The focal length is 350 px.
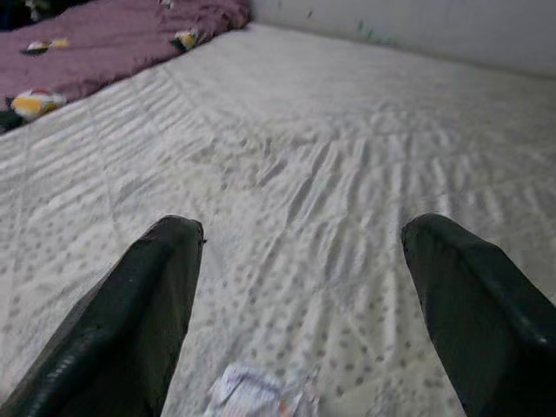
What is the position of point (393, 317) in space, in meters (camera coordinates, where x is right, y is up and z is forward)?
(0.118, -0.113, 0.360)

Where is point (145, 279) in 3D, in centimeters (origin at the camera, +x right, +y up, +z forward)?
(-2.4, -1.3, 6.4)

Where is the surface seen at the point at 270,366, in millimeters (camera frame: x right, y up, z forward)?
(-6, -139, 308)

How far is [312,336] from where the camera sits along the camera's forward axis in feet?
1.097

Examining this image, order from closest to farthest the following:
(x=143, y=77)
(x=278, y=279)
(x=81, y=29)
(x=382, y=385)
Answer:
(x=382, y=385)
(x=278, y=279)
(x=143, y=77)
(x=81, y=29)

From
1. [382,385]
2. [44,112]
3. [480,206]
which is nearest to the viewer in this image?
[382,385]

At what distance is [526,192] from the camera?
57.8 cm

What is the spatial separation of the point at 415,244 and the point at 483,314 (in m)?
0.034

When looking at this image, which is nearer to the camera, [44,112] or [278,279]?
[278,279]

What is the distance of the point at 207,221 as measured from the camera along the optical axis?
1.470ft

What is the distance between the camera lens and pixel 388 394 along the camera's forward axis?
0.298 metres

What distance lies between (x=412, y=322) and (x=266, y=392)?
0.164m

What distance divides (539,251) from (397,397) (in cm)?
31.4

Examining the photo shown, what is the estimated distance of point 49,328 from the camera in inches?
12.52

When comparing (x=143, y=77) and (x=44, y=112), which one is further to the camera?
(x=143, y=77)

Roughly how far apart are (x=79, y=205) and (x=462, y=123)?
75.4cm

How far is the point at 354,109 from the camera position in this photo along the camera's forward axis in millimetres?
776

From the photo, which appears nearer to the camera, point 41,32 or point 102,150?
point 102,150

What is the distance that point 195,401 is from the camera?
0.919 ft

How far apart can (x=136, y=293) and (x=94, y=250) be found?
381 millimetres

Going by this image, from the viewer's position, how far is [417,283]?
0.323 ft

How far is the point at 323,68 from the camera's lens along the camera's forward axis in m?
0.981

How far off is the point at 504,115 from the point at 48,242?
93.7 cm
